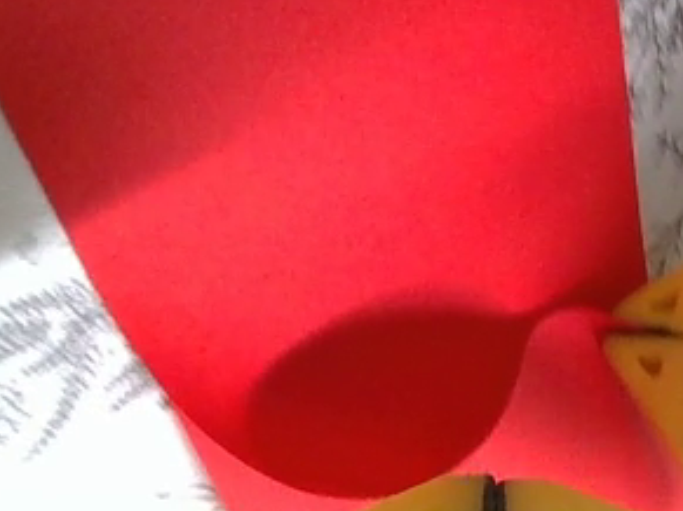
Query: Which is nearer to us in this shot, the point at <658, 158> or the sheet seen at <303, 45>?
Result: The sheet seen at <303, 45>.
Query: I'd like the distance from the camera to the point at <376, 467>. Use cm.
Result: Maybe 15.3 centimetres.
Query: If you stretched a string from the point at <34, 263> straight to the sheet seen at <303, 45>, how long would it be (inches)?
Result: Roughly 1.8 inches in a straight line.
